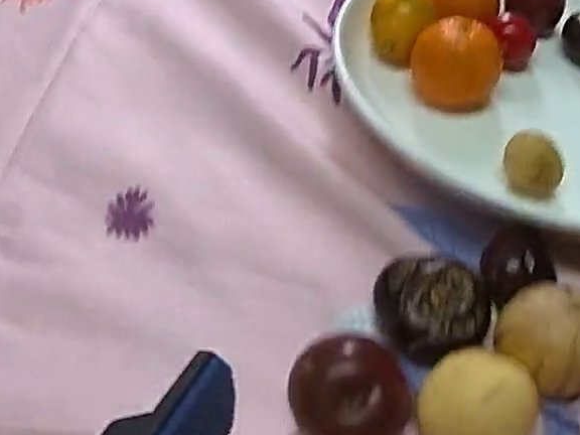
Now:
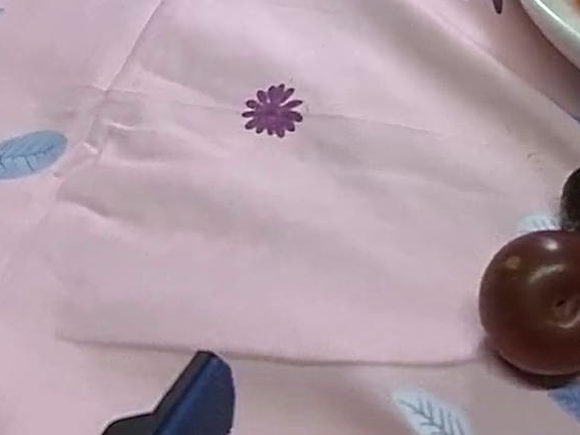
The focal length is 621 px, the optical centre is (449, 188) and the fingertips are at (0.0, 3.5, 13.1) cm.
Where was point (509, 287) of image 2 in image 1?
[308, 386]
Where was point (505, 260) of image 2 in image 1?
[304, 362]
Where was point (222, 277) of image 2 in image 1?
[87, 372]
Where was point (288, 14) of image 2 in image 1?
[149, 114]
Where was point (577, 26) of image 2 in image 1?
[404, 118]
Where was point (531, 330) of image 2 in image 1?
[329, 422]
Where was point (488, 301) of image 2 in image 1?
[295, 397]
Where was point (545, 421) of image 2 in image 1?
out of view
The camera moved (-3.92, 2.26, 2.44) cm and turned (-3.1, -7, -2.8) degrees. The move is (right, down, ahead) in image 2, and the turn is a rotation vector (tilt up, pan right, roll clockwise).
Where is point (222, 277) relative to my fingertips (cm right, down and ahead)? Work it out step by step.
Same point in image 1: (87, 372)
Lens distortion: too large to triangulate
Depth ≈ 18.6 cm
Right of the camera ≈ -7.2 cm
Down from the camera ≈ 2.8 cm
Offset = (right, down, depth) - fingertips = (-7.2, 2.8, 18.6) - (0.0, 3.5, 13.1) = (-7.2, -0.7, 5.5) cm
Between the fingers? no
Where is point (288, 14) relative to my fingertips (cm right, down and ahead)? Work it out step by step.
Same point in image 1: (149, 114)
Lens distortion: noticeable, but triangulation still works here
With the camera's turn undone = (149, 114) rotated by (3.1, 7, 2.8) degrees = (240, 72)
Disparity in y = 72 - 14 = 58 px
Pixels from centre = 72 - 188 = -116 px
Depth = (focal length * move down - pixels from centre * move ahead) / disparity = (621 * 2.26 - (-116) * 2.44) / 58 = (1403.46 - (-283.04)) / 58 = 1686.5 / 58 = 29.1 cm
Right of the camera ≈ -7.9 cm
Down from the camera ≈ -8.5 cm
Offset = (right, down, depth) - fingertips = (-7.9, -8.5, 29.1) - (0.0, 3.5, 13.1) = (-7.9, -12.0, 16.0) cm
Between the fingers? no
